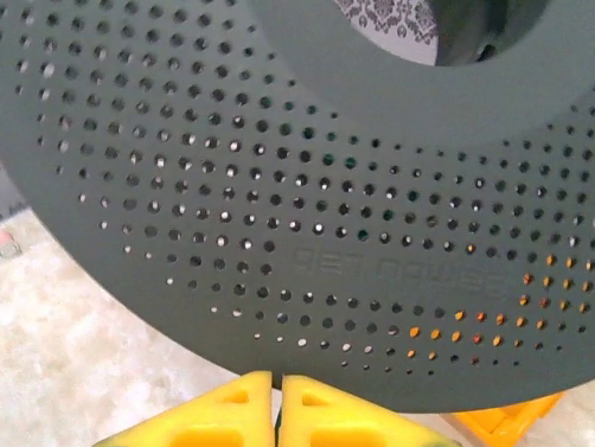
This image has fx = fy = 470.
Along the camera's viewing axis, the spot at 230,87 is 92 millimeters out.
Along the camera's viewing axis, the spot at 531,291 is 106 millimeters out.
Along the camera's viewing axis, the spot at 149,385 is 440 millimeters out.
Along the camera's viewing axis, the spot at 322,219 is 97 millimeters out.
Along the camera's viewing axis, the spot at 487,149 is 101 millimeters out.
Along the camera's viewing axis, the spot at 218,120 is 93 millimeters out.
